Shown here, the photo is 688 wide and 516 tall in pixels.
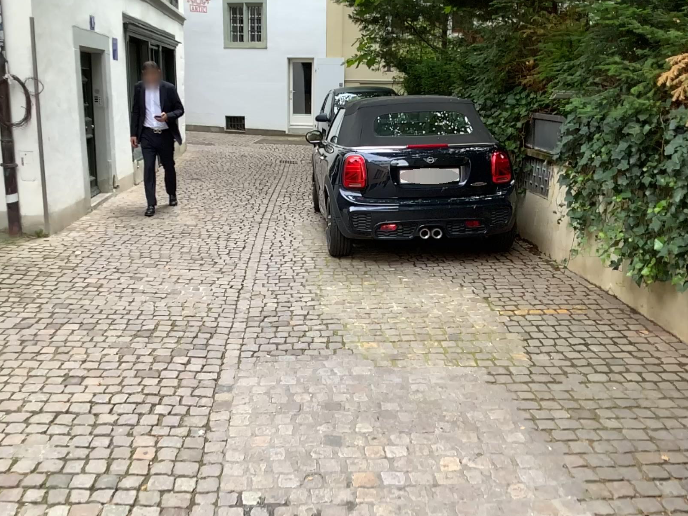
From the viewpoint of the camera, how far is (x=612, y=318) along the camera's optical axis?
4.67 m

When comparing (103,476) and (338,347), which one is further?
(338,347)

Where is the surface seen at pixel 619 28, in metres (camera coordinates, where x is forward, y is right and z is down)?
(4.38, 1.73, -1.45)

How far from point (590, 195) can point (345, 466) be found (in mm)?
2847

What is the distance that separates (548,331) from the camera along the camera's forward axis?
4.42 metres

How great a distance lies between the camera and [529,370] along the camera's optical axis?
3.82 meters

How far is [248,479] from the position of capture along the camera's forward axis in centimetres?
271

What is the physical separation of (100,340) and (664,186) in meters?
3.46

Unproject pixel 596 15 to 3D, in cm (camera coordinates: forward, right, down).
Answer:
(449, 163, -157)

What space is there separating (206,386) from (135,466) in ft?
2.69

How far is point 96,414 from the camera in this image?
3165 mm

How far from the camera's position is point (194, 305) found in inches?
191

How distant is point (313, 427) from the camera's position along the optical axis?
3134mm

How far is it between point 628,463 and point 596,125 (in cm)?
253

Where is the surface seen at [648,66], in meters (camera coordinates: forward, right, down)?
(4.00, 1.74, -1.10)

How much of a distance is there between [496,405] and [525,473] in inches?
24.2

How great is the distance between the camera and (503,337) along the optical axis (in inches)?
170

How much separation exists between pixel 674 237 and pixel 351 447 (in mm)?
2142

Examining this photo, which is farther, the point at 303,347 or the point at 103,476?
the point at 303,347

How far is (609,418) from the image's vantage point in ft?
10.7
